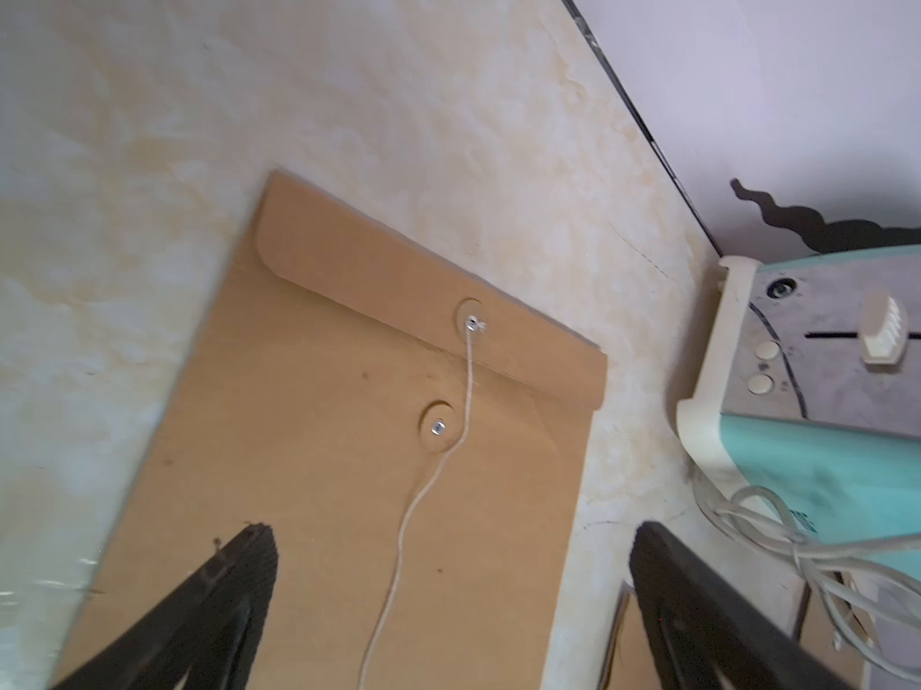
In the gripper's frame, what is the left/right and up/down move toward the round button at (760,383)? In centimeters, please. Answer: 21.7 cm right / 6.7 cm down
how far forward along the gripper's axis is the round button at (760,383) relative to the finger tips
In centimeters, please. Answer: 16.4 cm
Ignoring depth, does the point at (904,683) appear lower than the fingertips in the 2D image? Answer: yes
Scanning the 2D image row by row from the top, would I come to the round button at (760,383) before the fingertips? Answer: yes
